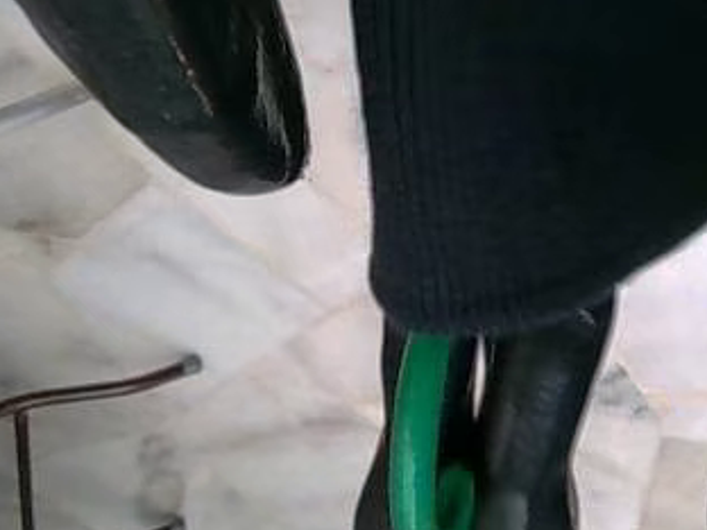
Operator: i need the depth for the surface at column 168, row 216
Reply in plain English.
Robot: I'd say 1139 mm.
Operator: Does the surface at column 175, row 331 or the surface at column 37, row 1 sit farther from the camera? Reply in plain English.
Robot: The more distant is the surface at column 175, row 331.
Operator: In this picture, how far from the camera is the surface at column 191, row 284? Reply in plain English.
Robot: Its depth is about 1200 mm.
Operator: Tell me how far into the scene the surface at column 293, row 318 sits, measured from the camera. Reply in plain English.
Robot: Close to 1209 mm.
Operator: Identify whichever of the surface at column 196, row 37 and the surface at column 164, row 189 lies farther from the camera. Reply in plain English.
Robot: The surface at column 164, row 189 is the more distant one.
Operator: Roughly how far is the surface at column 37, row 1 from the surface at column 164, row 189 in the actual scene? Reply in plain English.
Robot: 1070 mm
